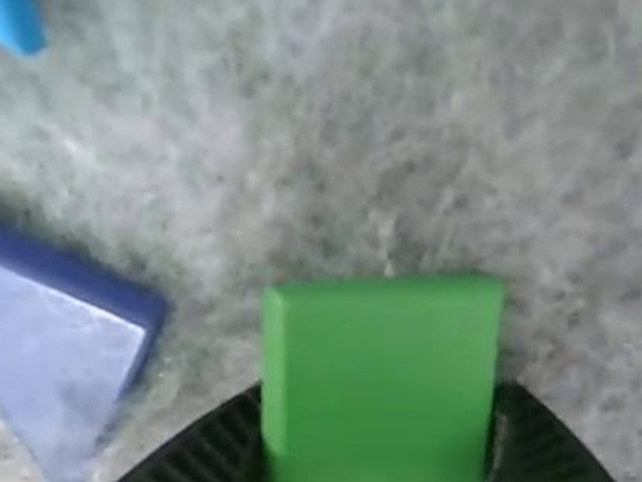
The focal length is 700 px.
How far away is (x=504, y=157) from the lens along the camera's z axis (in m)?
0.101

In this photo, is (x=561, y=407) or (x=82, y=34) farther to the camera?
(x=561, y=407)

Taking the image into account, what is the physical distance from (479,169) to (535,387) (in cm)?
4.2

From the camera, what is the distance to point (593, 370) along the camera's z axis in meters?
0.116

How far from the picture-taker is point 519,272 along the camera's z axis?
4.28 inches

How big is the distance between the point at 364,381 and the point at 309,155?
3.4 cm

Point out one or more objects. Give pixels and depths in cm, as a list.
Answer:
- green square (378, 395): 10.3 cm

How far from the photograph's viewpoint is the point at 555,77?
0.313 ft

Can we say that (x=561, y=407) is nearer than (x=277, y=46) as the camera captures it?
No

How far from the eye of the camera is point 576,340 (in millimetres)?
114

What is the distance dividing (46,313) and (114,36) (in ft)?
0.144

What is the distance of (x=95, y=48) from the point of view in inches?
3.88

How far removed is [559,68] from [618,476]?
77mm

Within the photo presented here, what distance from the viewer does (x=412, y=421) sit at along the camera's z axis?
0.105m

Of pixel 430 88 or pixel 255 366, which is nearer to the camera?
pixel 430 88

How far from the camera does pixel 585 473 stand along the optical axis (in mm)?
97

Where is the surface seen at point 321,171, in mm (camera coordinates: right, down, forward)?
(0, -10, 104)

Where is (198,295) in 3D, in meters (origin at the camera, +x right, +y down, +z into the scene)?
(-0.020, 0.009, 0.116)
